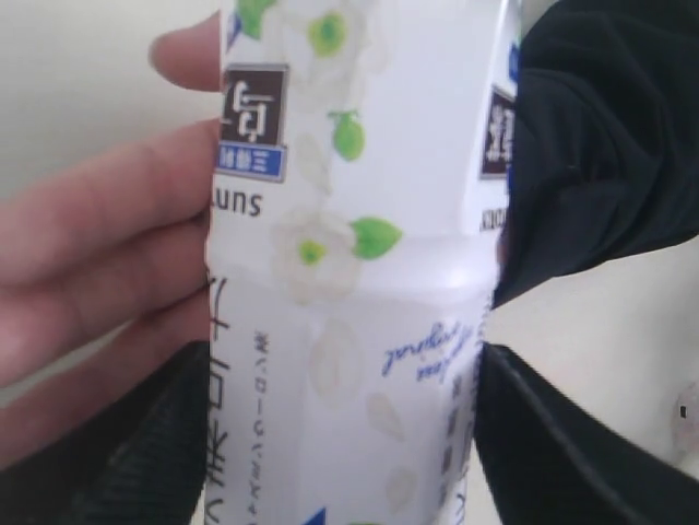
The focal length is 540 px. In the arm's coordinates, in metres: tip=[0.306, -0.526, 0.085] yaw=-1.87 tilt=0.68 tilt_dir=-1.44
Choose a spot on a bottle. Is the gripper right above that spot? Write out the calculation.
Bottle: pixel (360, 194)
Where the gripper would land: (355, 381)
Error right in the image ≈ -0.019 m
Error up in the image ≈ 0.041 m
Image right, in the arm's axes = (cos(yaw), sin(yaw)) = (cos(-1.87), sin(-1.87)) = (-0.295, -0.956)
Image up, in the arm's axes = (-sin(yaw), cos(yaw)) = (0.956, -0.295)
Move = error right × image right + error up × image up = -0.019 × (-0.295, -0.956) + 0.041 × (0.956, -0.295) = (0.045, 0.006) m
Target = tip + move = (0.306, -0.526) + (0.045, 0.006) = (0.351, -0.520) m
Distance to move = √(0.045² + 0.006²) = 0.045 m
Lined up (within 0.02 m)? 0.045 ≥ 0.02, so no
